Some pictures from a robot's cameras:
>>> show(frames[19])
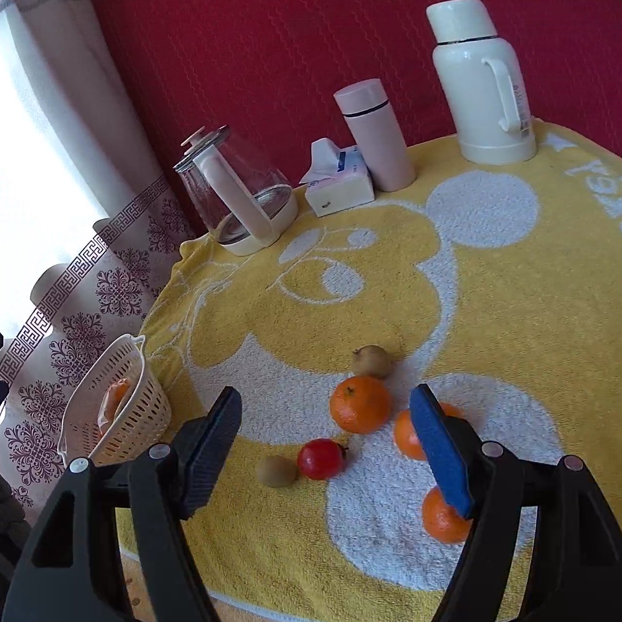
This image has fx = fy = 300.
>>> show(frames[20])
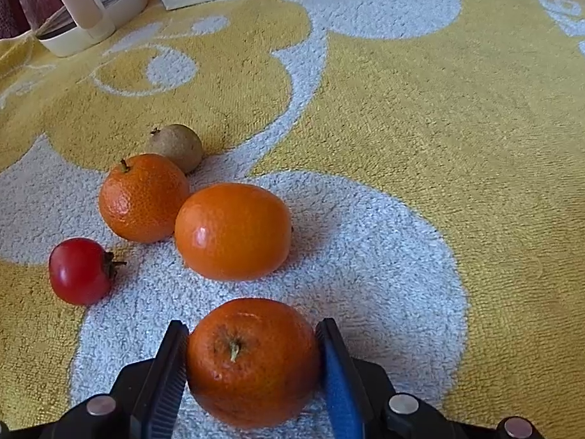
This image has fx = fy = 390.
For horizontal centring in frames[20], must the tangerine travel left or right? Right.
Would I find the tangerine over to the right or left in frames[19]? Right.
